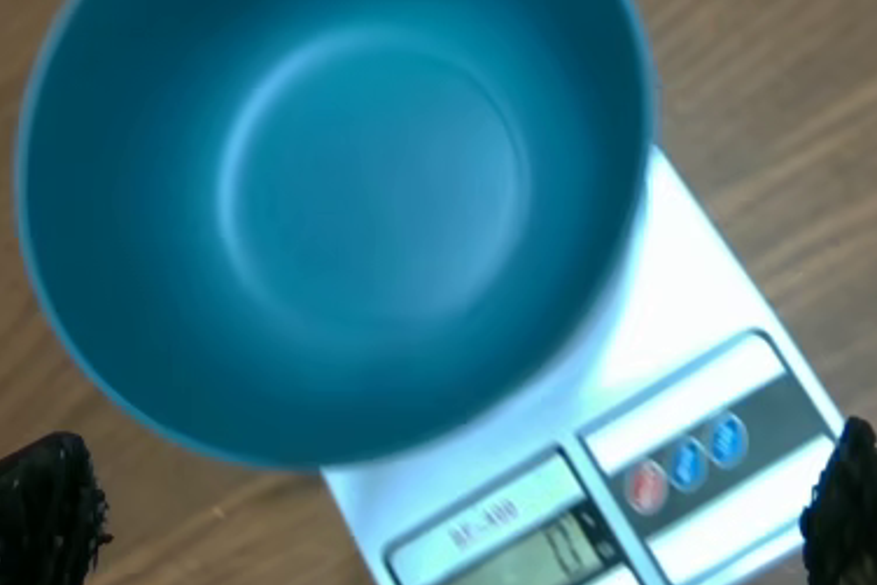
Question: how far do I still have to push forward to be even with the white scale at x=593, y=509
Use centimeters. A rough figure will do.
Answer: Around 10 cm.

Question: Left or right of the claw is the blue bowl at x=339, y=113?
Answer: Left.

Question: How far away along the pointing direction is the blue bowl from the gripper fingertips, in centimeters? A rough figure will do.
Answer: Around 17 cm.

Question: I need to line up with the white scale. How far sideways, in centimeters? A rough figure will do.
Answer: 4 cm to the right.

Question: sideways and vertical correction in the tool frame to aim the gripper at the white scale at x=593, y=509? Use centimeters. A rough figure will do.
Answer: 4 cm to the right, 12 cm down.

